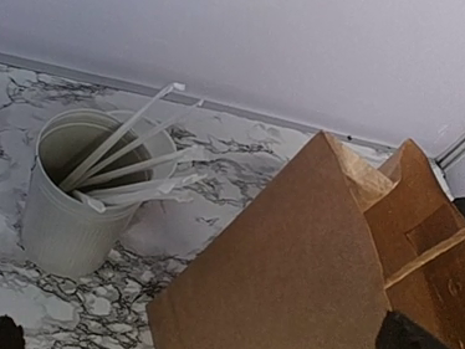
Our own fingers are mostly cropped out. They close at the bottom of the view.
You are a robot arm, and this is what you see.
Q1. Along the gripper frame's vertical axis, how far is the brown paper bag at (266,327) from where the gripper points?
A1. Move the gripper 12.9 cm down.

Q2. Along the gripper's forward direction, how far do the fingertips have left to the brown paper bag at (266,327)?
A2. 10.4 cm more.

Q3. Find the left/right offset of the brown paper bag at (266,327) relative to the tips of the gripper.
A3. 4.4 cm to the right or so.

